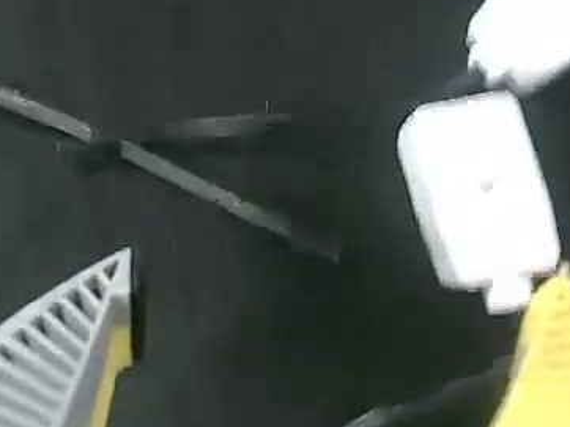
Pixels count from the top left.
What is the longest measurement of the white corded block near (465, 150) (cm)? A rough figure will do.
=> ~6 centimetres
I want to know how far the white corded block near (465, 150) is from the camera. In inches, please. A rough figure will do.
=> ~8 inches
